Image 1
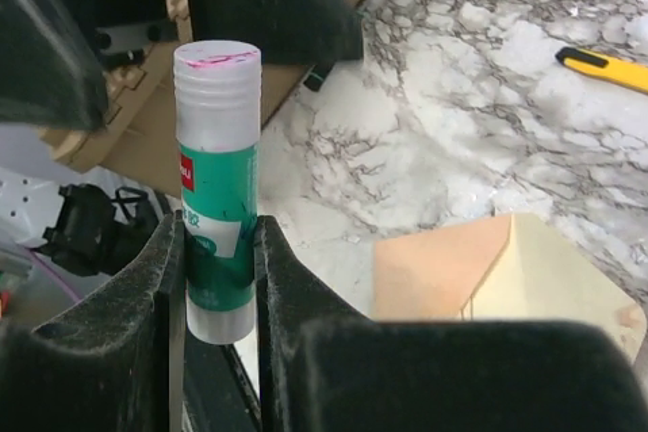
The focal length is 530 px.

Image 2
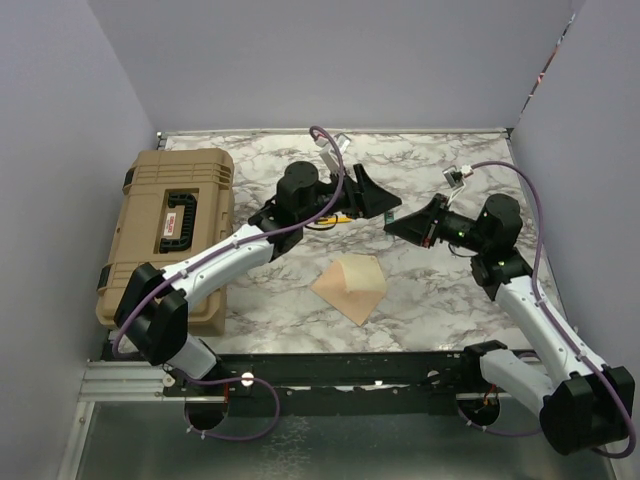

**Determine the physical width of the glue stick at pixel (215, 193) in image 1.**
approximately 18mm

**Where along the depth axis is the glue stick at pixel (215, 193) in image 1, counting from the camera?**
approximately 122mm

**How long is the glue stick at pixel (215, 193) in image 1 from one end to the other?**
approximately 78mm

